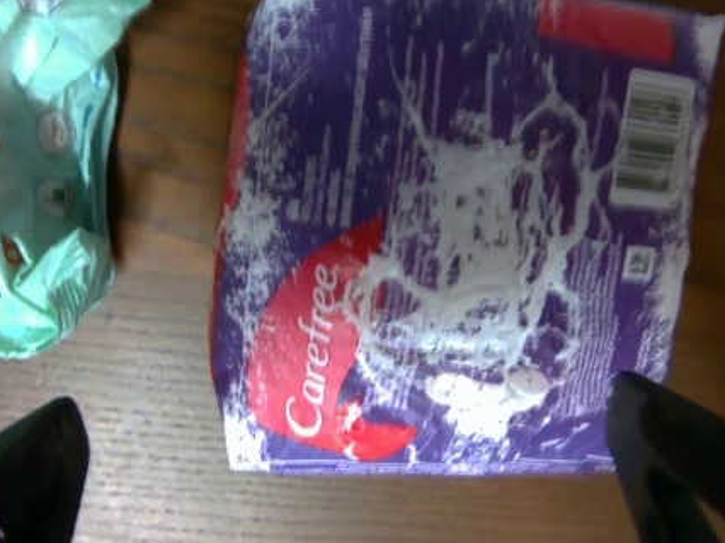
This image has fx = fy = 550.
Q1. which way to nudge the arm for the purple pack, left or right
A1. Right.

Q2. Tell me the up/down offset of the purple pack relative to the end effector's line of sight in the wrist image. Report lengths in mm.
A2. Up by 22 mm.

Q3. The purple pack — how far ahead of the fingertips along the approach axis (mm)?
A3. 43 mm.

